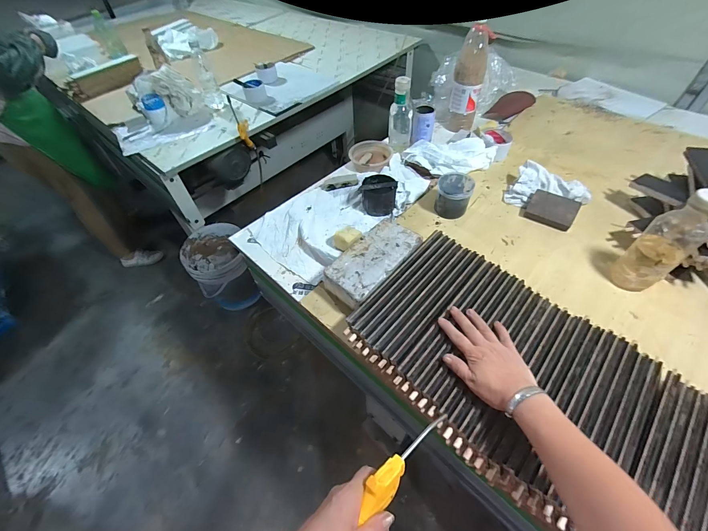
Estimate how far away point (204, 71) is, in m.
1.098
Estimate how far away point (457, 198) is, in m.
0.722
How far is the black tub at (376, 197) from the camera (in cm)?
79.5
